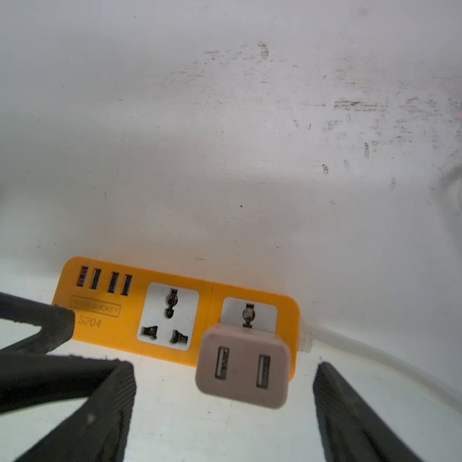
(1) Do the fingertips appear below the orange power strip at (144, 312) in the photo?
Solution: yes
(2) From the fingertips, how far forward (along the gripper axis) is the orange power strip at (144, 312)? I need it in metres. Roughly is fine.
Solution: approx. 0.06m
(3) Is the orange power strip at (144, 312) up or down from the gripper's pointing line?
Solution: down
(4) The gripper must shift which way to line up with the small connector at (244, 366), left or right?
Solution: right
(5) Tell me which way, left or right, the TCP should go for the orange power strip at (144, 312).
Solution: left
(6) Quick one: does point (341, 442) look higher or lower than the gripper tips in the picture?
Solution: lower
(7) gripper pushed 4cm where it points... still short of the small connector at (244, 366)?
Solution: no
